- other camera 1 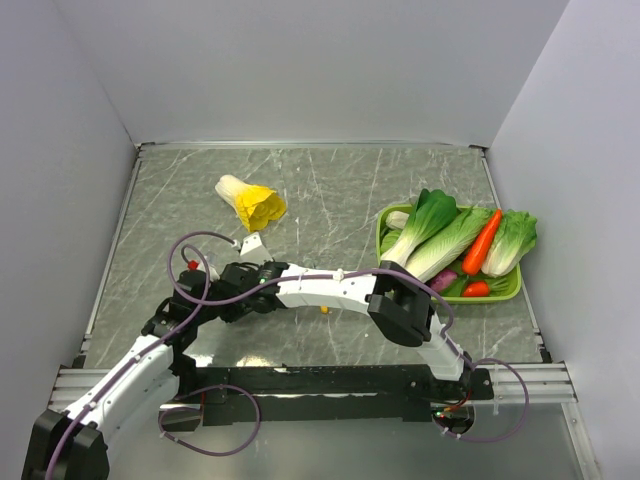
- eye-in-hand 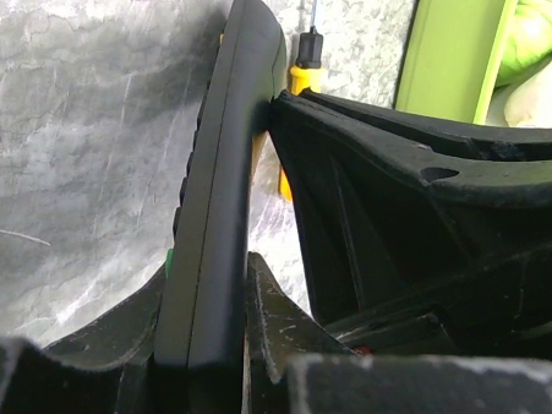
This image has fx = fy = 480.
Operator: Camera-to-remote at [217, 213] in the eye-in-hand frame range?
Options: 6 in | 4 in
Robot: 4 in
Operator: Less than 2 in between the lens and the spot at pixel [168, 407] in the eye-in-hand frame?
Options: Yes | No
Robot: No
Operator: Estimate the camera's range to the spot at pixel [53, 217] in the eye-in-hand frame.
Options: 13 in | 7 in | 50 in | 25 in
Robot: 7 in
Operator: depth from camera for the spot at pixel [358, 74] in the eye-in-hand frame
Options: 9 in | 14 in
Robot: 14 in
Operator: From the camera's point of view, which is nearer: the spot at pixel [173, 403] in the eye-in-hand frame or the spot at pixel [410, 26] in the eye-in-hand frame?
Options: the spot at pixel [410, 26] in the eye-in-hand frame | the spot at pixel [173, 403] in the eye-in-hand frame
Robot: the spot at pixel [173, 403] in the eye-in-hand frame
